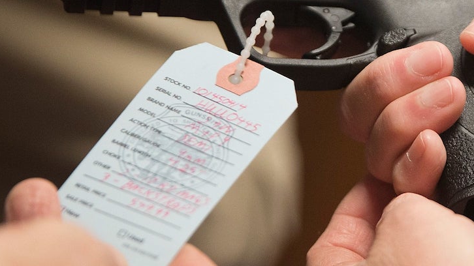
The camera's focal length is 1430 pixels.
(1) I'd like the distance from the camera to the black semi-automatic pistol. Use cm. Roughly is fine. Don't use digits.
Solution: fifty-four centimetres
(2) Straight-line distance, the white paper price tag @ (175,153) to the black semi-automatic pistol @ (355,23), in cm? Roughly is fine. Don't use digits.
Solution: eleven centimetres
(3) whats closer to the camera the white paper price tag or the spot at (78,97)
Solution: the white paper price tag
